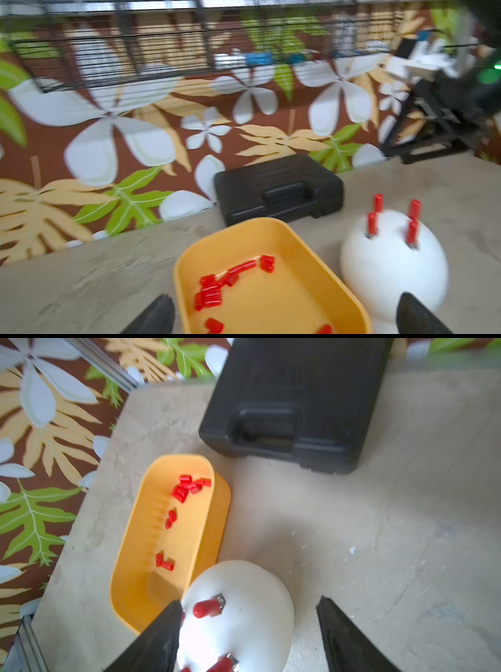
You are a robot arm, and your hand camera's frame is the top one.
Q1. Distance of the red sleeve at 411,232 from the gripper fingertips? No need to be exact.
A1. Approximately 21 centimetres

